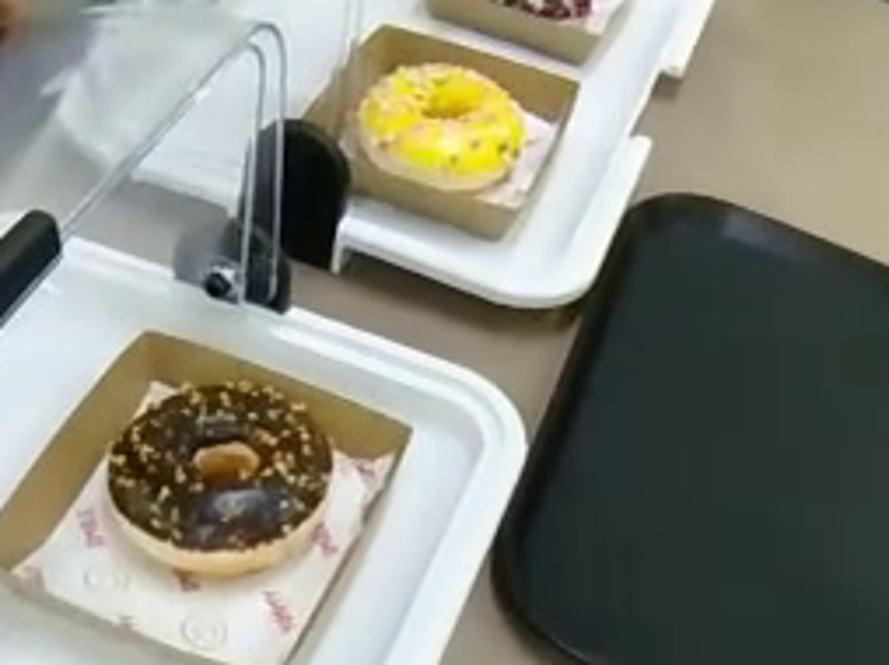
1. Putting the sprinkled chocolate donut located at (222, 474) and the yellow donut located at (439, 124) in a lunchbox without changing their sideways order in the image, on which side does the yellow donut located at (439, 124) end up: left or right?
right
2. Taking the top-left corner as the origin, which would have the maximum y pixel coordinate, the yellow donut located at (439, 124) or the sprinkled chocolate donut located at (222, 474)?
the sprinkled chocolate donut
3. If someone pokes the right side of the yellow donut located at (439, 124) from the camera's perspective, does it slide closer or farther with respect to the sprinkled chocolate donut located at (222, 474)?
closer
